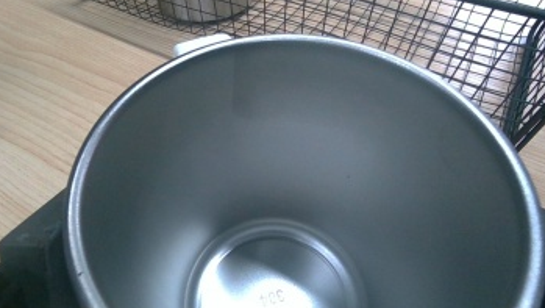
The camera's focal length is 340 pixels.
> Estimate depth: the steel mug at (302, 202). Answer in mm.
122
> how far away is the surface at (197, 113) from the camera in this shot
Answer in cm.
9.4
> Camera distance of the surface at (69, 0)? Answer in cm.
31.2
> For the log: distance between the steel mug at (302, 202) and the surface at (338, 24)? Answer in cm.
21.1
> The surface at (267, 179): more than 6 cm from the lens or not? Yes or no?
yes
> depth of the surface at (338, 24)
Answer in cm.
28.6
